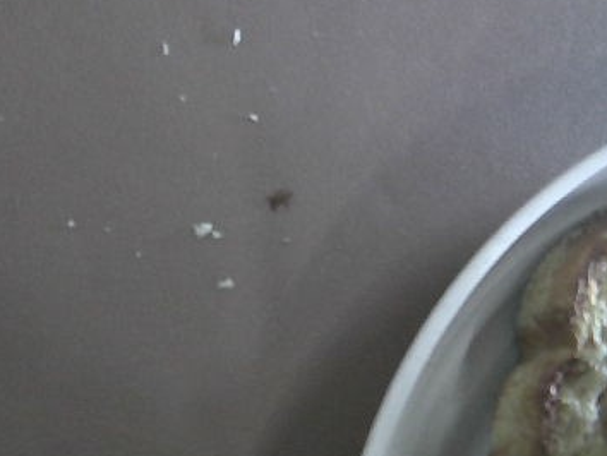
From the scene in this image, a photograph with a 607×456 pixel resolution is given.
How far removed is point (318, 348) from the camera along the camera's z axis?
160 millimetres

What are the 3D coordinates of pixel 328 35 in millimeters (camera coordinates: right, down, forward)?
(5, -39, 165)

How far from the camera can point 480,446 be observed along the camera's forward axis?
16.4 centimetres

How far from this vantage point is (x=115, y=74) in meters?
0.153

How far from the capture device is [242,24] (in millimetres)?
160

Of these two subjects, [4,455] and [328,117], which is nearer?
[4,455]

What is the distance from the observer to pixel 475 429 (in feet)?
0.537

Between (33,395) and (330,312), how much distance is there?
59 millimetres

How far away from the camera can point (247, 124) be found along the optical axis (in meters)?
0.159

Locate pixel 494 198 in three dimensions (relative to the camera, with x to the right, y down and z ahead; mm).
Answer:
(41, -6, 173)

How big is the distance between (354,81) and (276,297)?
0.047 metres

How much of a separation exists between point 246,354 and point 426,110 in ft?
0.208

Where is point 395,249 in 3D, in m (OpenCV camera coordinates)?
(0.019, 0.004, 0.166)

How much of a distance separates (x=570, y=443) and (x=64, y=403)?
94 millimetres

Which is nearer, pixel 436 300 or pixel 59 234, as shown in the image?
pixel 59 234

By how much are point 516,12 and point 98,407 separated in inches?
4.75

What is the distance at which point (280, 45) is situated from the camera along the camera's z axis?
16.2 centimetres

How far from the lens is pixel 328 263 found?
16.2 centimetres

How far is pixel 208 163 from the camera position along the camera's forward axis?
0.513ft
